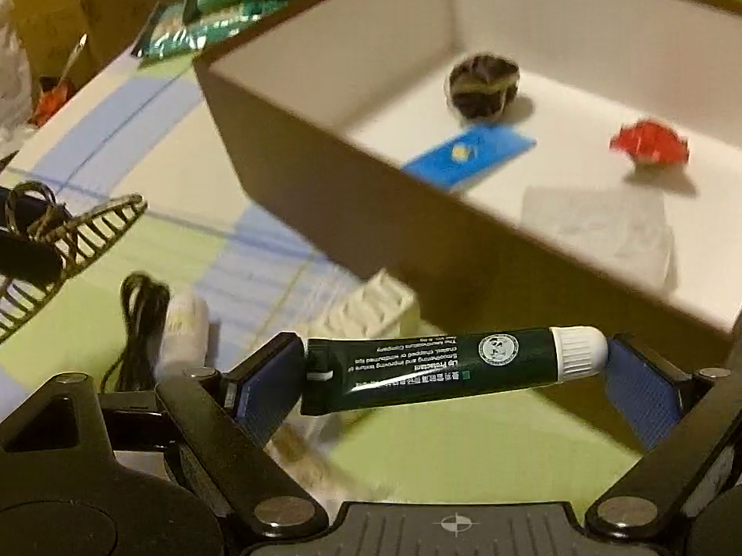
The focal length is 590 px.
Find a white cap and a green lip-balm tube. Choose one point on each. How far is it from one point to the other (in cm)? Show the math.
White cap: at (580, 344), depth ~ 13.1 cm
Green lip-balm tube: at (346, 372), depth ~ 12.9 cm
Difference in the image plane ~ 5.4 cm
Depth difference = 13.1 - 12.9 = 0.2 cm
Total distance = sqrt(difference in the image plane**2 + depth difference**2) = sqrt(5.4**2 + 0.2**2) = 5.4 cm
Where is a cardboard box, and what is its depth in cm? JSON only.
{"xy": [329, 94], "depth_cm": 43.5}
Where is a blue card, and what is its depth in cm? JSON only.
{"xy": [485, 147], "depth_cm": 40.9}
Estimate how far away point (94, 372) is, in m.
0.303
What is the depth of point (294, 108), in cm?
41.3
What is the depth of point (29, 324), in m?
0.332
